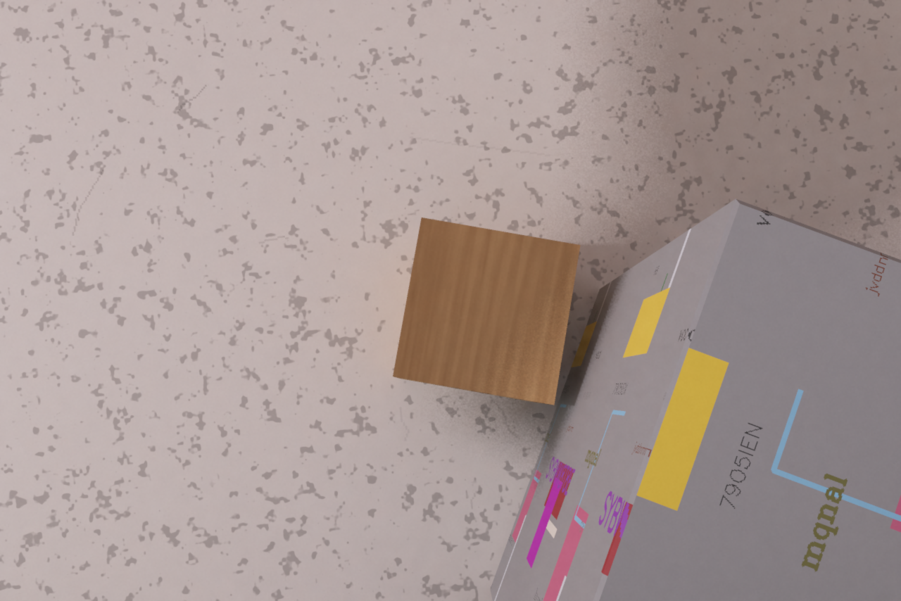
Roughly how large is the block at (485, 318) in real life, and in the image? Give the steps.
True span ≈ 4.6 cm
Edge pixels: (473, 390), (501, 231)
Span in the image = √((501 - 473)² + (390 - 231)²) = 161 px
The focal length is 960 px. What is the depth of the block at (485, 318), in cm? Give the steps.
Depth = focal length × true span / span in the image = 960 × 4.6 / 161 = 27.4 cm
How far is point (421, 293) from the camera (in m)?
0.275
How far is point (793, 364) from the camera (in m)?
0.167
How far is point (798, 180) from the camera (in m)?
0.326
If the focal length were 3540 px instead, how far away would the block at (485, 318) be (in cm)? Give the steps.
Depth = focal length × true span / span in the image = 3540 × 4.6 / 161 = 101.1 cm
